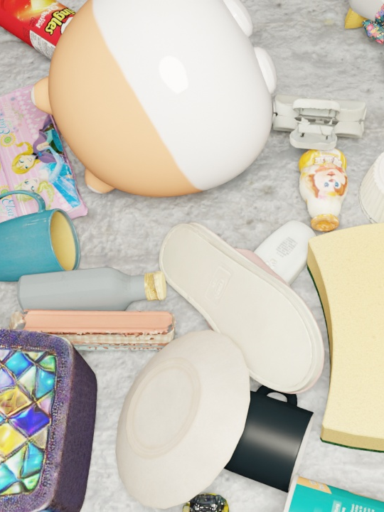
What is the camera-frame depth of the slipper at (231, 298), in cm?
75.1
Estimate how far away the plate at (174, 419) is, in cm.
67.6
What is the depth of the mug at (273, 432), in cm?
69.8
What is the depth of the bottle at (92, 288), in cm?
77.0
